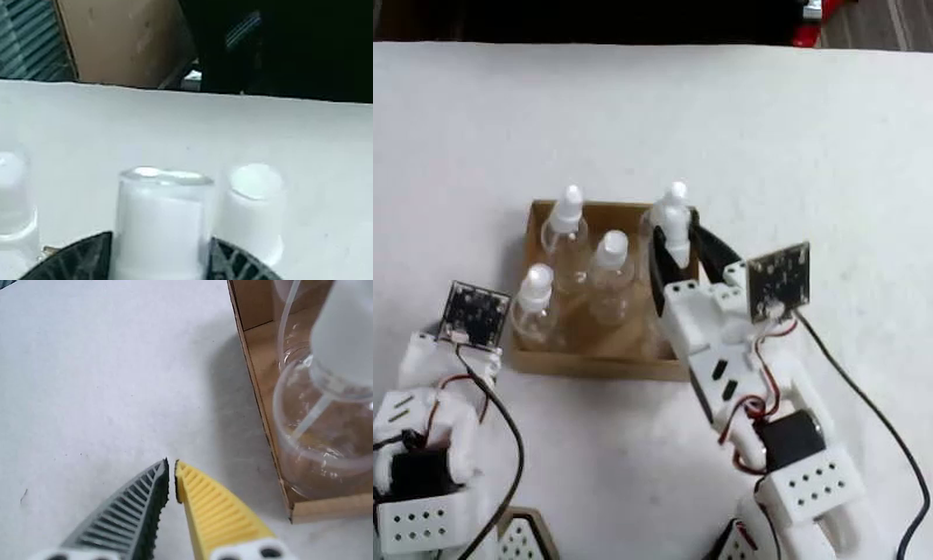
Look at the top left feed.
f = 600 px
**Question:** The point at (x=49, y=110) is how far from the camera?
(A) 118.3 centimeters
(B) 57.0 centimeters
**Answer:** B

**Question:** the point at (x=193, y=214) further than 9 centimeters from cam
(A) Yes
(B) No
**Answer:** A

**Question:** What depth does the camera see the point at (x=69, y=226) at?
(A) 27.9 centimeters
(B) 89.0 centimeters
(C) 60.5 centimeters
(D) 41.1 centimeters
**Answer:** D

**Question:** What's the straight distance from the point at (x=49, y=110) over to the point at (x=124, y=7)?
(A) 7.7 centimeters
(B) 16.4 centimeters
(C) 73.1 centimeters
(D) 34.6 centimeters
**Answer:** C

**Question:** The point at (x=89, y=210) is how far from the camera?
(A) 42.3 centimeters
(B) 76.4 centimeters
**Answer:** A

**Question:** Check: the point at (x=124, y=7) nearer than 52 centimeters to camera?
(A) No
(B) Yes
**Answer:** A

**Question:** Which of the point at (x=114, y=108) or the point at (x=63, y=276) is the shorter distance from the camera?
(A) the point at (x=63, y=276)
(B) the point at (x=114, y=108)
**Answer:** A

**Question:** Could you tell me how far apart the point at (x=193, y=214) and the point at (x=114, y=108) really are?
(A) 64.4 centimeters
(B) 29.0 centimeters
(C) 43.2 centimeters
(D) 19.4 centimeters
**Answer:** C

